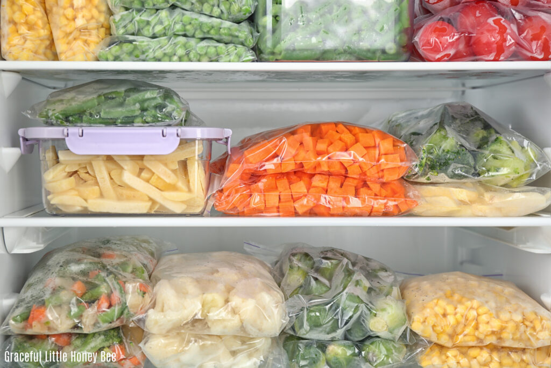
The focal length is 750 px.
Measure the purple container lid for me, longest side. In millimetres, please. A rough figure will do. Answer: approximately 217 millimetres
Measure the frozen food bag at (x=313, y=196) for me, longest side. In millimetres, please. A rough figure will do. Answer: approximately 215 millimetres
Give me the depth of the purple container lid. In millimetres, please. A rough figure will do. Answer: approximately 773 millimetres
